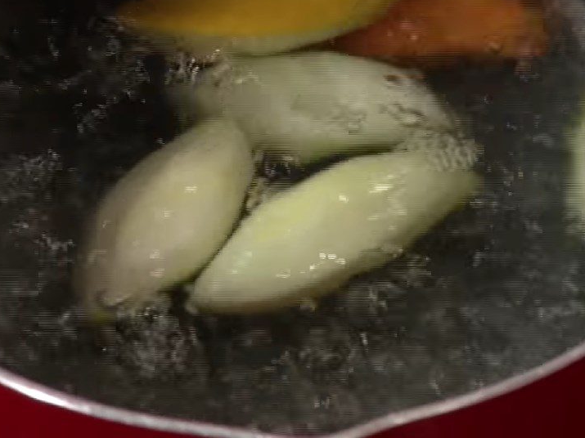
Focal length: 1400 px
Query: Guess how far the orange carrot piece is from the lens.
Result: 35.1 cm
